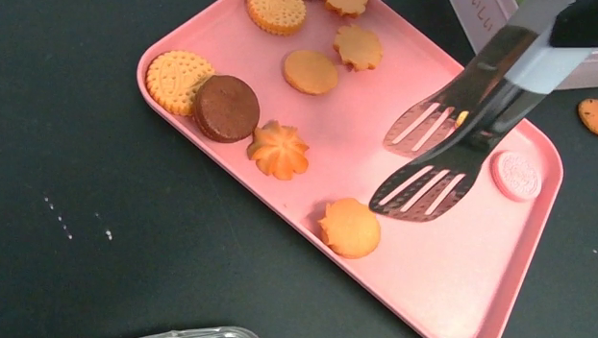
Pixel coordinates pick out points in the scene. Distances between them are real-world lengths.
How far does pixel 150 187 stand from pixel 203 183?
0.033 m

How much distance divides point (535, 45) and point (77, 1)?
295 millimetres

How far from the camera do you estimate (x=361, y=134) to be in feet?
1.050

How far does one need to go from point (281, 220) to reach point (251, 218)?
0.020m

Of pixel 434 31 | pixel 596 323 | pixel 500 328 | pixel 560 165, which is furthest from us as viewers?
pixel 434 31

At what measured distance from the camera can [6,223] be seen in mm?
227

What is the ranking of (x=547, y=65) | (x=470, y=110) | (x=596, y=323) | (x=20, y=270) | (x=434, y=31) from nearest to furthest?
(x=547, y=65)
(x=470, y=110)
(x=20, y=270)
(x=596, y=323)
(x=434, y=31)

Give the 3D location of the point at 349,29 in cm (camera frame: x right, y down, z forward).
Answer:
(4.1, -11.5, 34.4)

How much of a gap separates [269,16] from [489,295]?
26.4 centimetres

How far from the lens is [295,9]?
0.337 meters

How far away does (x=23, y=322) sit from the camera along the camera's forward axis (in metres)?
0.212

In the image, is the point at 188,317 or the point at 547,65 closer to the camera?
the point at 547,65

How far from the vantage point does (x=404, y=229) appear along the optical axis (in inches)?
11.76

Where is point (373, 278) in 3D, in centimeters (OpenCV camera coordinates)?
(4.9, 7.2, 27.6)

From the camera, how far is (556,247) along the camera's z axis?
1.105 ft

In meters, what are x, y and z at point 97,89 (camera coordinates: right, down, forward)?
(-0.133, -0.052, 0.274)

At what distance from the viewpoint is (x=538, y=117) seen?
0.395 m

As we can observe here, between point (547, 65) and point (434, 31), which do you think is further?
point (434, 31)

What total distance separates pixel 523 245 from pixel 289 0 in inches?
10.47

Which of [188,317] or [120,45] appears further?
[120,45]

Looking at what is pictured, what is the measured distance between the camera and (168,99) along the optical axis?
0.888 feet

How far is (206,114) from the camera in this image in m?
0.261
